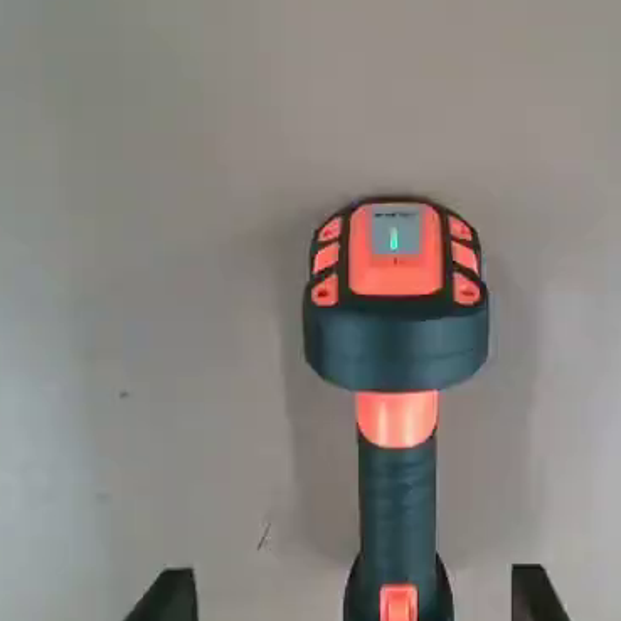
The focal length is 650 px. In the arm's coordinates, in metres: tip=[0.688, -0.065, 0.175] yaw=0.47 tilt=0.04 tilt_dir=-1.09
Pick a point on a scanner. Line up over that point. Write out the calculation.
Scanner: pixel (394, 431)
Spot straight below the gripper: (372, 459)
Offset right in the picture ≈ 0.009 m
Offset up in the picture ≈ 0.011 m
Picture right, in the arm's axes = (cos(yaw), sin(yaw)) = (cos(0.47), sin(0.47)) = (0.892, 0.453)
Picture up, in the arm's axes = (-sin(yaw), cos(yaw)) = (-0.453, 0.892)
Move = offset right × picture right + offset up × picture up = 0.009 × (0.892, 0.453) + 0.011 × (-0.453, 0.892) = (0.003, 0.014) m
Target = tip + move = (0.688, -0.065) + (0.003, 0.014) = (0.691, -0.051) m
Distance to move = √(0.003² + 0.014²) = 0.014 m
Lined up to begin with (within 0.02 m)? 0.014 < 0.02, so yes
